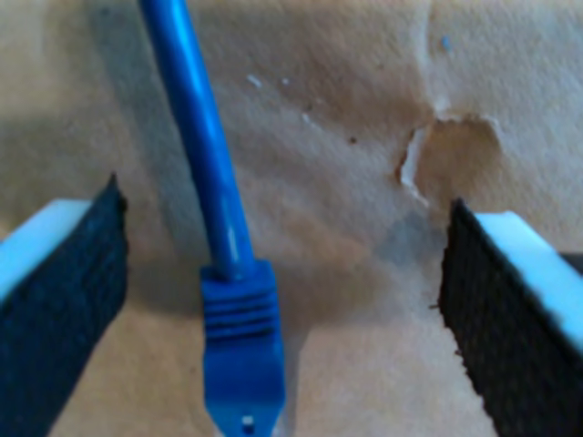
camera to the spot at (46, 98) distance pls
1. 9.4 cm
2. 18.1 cm
3. 4.8 cm
4. 2.5 cm
1
How far back from the lens is the spot at (149, 210)?
1. 16.1 cm
2. 10.0 cm
2
Work out how far the spot at (40, 14) is from the camera's viewpoint.
1. 3.9 cm
2. 9.0 cm
3. 5.9 cm
2
Checking: how far is the spot at (105, 383) from my camera right now?
1. 10.9 cm
2. 3.0 cm
3. 5.7 cm
1
Is the separation between the spot at (58, 42) and the camera under 20 cm?
1. No
2. Yes
2
Tell me if the spot at (46, 73) is nearer to the camera than 17 cm.
1. No
2. Yes
2
Camera-to-spot at (157, 398) range?
1. 20.5 cm
2. 11.0 cm
2
